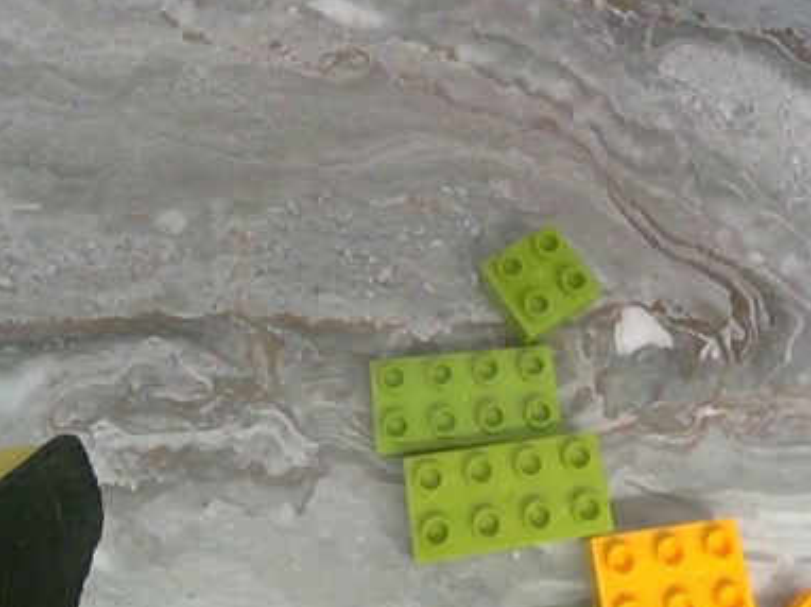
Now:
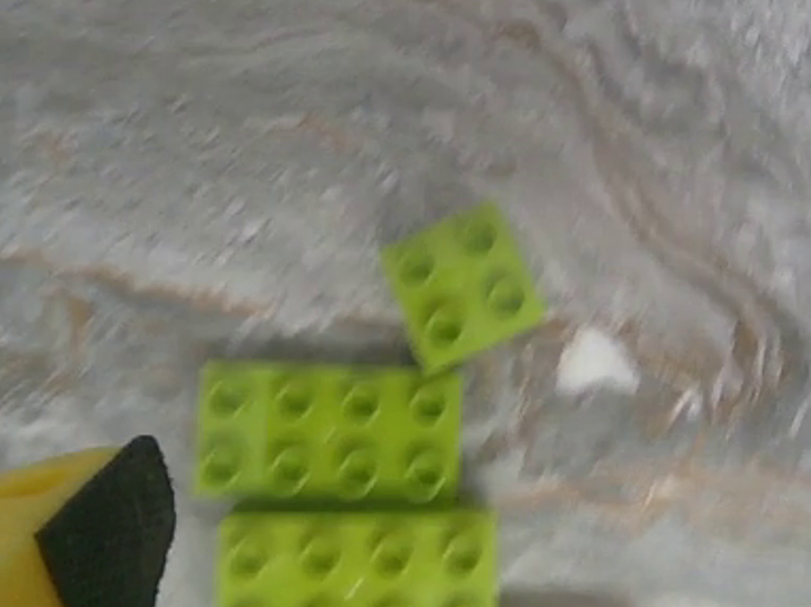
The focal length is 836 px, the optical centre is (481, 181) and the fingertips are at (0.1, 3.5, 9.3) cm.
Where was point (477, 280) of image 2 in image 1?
[552, 271]
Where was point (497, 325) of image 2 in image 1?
[571, 299]
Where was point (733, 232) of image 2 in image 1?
[714, 231]
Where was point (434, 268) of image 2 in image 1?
[521, 267]
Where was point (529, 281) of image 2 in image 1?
[586, 271]
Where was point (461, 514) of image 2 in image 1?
[571, 434]
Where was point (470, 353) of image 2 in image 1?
[555, 323]
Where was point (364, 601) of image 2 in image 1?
[515, 498]
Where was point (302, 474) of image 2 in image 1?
[454, 423]
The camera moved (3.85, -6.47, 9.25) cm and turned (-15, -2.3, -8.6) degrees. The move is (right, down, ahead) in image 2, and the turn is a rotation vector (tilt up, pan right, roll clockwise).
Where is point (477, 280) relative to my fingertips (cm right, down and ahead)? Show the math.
Match in image 1: (552, 271)
Lens distortion: small
Without the rotation = (552, 271) rotated by (15, 2.3, 8.6) degrees = (589, 64)
Disparity in y = 64 − 280 = -216 px
Pixels from centre = 64 − 181 = -117 px
Depth = (focal length × move down − pixels from centre × move ahead) / disparity = (836 × (-6.47) − (-117) × 9.25) / (-216) = (-5408.92 − (-1082.25)) / (-216) = -4326.67 / (-216) = 20.0 cm
Right of the camera = (x − centre x) × depth / focal length = (477 − 481) × 20.0 / 836 = -0.1 cm
Down from the camera = (y − centre y) × depth / focal length = (280 − 181) × 20.0 / 836 = 2.4 cm
Offset = (right, down, depth) − fingertips = (-0.1, 2.4, 20.0) − (0.1, 3.5, 9.3) = (-0.2, -1.1, 10.7) cm
Is that point where the fingertips would close? no
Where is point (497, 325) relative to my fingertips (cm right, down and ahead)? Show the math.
Match in image 1: (571, 299)
Lens distortion: small
Without the rotation = (571, 299) rotated by (15, 2.3, 8.6) degrees = (602, 94)
Disparity in y = 94 − 325 = -231 px
Pixels from centre = 94 − 181 = -87 px
Depth = (focal length × move down − pixels from centre × move ahead) / disparity = (836 × (-6.47) − (-87) × 9.25) / (-231) = (-5408.92 − (-804.75)) / (-231) = -4604.17 / (-231) = 19.9 cm
Right of the camera = (x − centre x) × depth / focal length = (497 − 481) × 19.9 / 836 = 0.4 cm
Down from the camera = (y − centre y) × depth / focal length = (325 − 181) × 19.9 / 836 = 3.4 cm
Offset = (right, down, depth) − fingertips = (0.4, 3.4, 19.9) − (0.1, 3.5, 9.3) = (0.3, -0.1, 10.6) cm
Is that point where the fingertips would close? no
